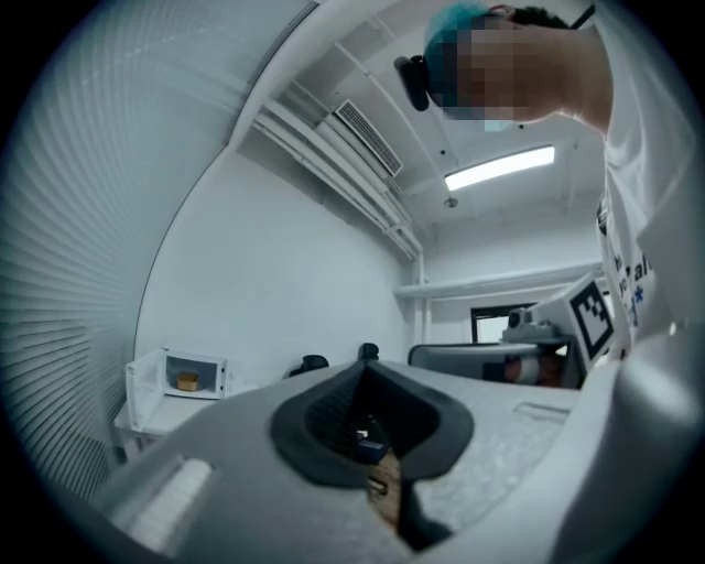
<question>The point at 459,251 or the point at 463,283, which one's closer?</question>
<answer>The point at 463,283.</answer>
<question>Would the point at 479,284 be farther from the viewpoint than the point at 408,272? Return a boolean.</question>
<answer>False</answer>
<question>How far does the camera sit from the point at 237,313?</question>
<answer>Approximately 3.9 ft.</answer>
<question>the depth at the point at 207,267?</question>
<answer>Approximately 3.4 ft.</answer>
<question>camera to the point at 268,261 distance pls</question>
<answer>Approximately 4.8 ft.</answer>
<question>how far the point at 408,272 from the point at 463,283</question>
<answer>Approximately 4.4 ft.</answer>
